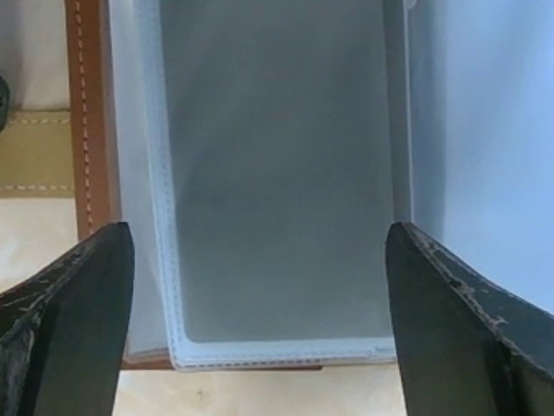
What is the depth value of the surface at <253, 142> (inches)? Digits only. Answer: 6.3
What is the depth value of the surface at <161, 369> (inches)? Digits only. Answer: 7.3
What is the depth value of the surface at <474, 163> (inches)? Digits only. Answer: 6.2
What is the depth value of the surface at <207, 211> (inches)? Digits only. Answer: 6.4
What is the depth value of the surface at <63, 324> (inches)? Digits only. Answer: 3.9
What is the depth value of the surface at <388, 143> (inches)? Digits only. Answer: 6.2
